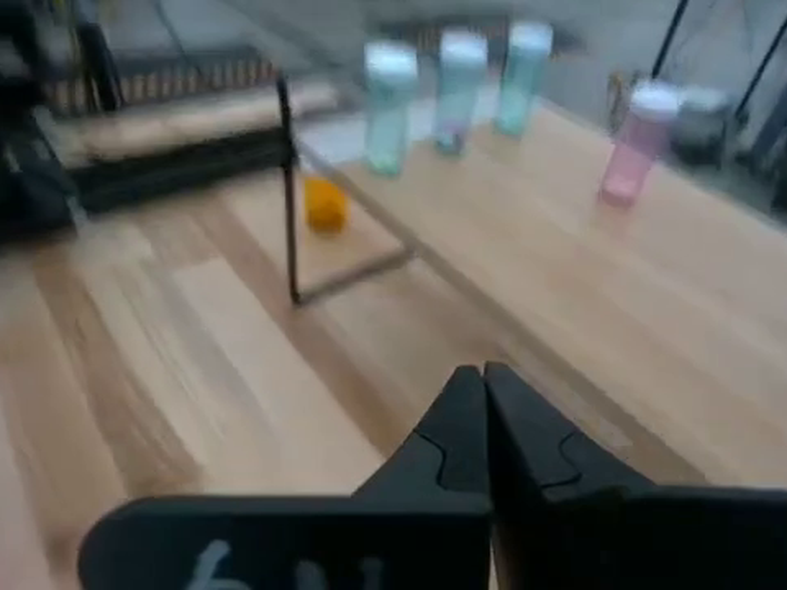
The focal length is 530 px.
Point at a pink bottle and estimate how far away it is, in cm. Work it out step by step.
Location: (640, 141)
Edge pixels: (616, 206), (663, 83)
Span in pixels = √((663 − 616)² + (206 − 83)²) = 132 px
Physical span ≈ 6.9 cm
Depth = focal length × physical span / span in pixels = 530 × 6.9 / 132 = 27.7 cm
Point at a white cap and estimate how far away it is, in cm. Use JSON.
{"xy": [532, 35], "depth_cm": 32.7}
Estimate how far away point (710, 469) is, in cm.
18.4
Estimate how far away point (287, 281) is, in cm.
44.2
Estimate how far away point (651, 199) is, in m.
0.318
